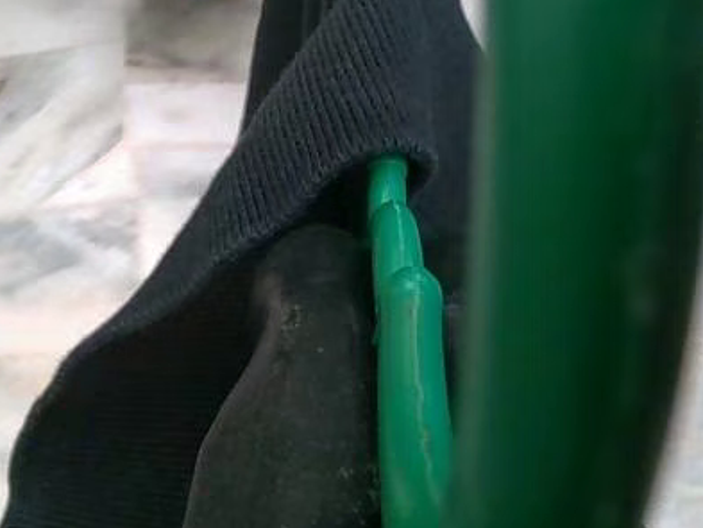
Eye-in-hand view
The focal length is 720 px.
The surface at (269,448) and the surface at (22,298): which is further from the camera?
surface at (22,298)

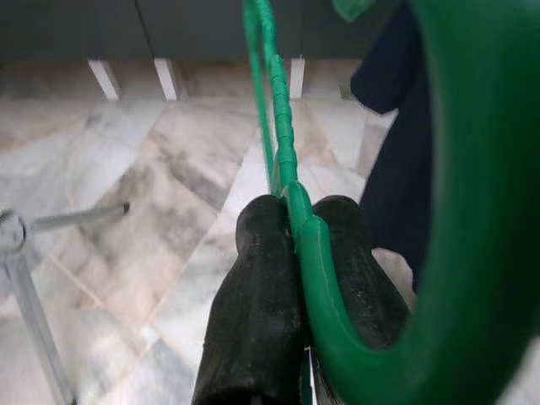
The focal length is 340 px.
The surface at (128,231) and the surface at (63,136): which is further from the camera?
surface at (63,136)

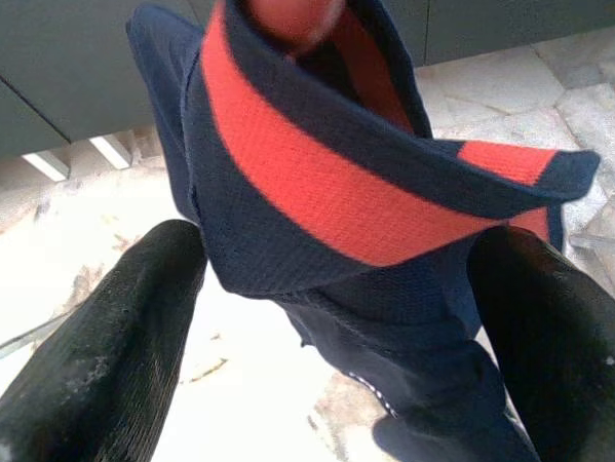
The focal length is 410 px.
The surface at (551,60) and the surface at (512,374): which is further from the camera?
surface at (551,60)

